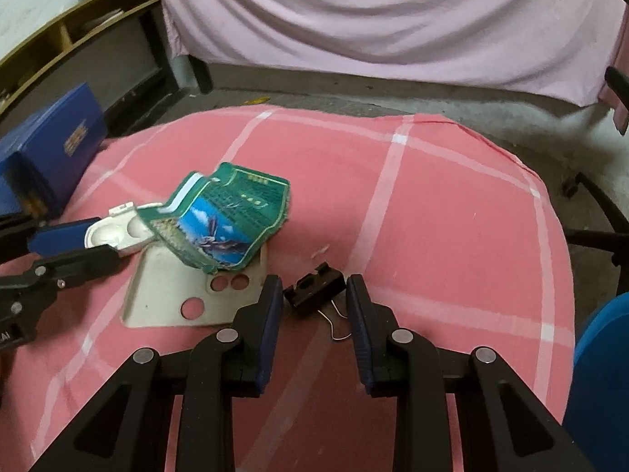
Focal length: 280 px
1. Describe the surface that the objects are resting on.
The objects rest on a table covered with a pinkish-red cloth that has pale crossing stripes.
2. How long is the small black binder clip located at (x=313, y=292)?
About 2.6 cm
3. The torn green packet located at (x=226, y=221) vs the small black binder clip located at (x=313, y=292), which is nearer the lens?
The small black binder clip
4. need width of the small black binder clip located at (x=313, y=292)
About 1.5 cm
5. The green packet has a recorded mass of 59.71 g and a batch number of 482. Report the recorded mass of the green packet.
The recorded mass of the green packet is 59.71 g.
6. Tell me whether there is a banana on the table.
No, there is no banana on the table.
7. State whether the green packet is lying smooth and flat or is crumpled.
The green packet is crumpled.
